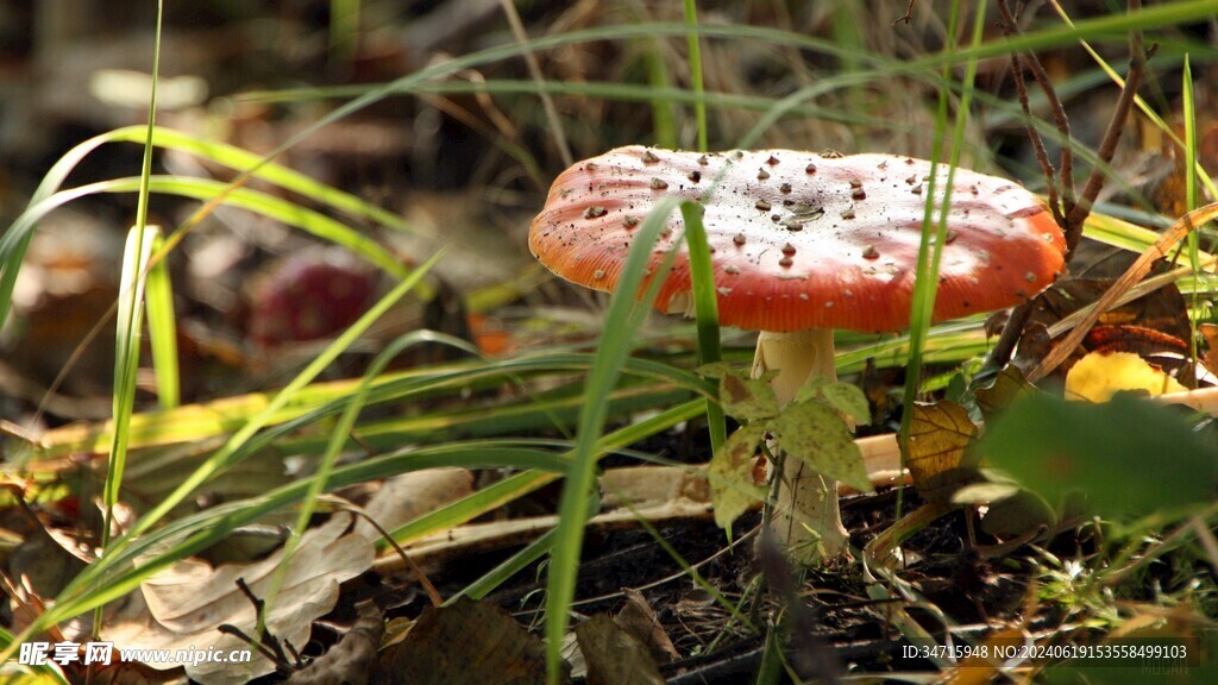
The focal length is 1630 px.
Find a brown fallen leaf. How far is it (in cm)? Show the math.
Position in the image: (465, 649)
Edges: (383, 654), (544, 647)
Apparent span = √((544 - 383)² + (654 - 647)²) = 161 px
True span ≈ 3.7 cm
Depth = focal length · true span / apparent span = 1630 · 3.7 / 161 = 37.5 cm
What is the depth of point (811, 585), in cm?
39.6
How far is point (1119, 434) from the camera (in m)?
0.316
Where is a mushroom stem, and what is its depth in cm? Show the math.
Position in the image: (799, 482)
Edges: (792, 333), (814, 561)
Apparent span = √((814 - 792)² + (561 - 333)²) = 229 px
True span ≈ 5.9 cm
Depth = focal length · true span / apparent span = 1630 · 5.9 / 229 = 42.0 cm
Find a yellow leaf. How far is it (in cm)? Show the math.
Position in the image: (1116, 377)
Edges: (1066, 377), (1184, 387)
Apparent span = √((1184 - 1066)² + (387 - 377)²) = 118 px
True span ≈ 3.0 cm
Depth = focal length · true span / apparent span = 1630 · 3.0 / 118 = 41.4 cm
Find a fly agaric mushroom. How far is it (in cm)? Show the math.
Position in the image: (803, 259)
Edges: (533, 227), (1048, 286)
Apparent span = √((1048 - 533)² + (286 - 227)²) = 518 px
True span ≈ 12.5 cm
Depth = focal length · true span / apparent span = 1630 · 12.5 / 518 = 39.3 cm
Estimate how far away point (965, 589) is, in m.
0.388
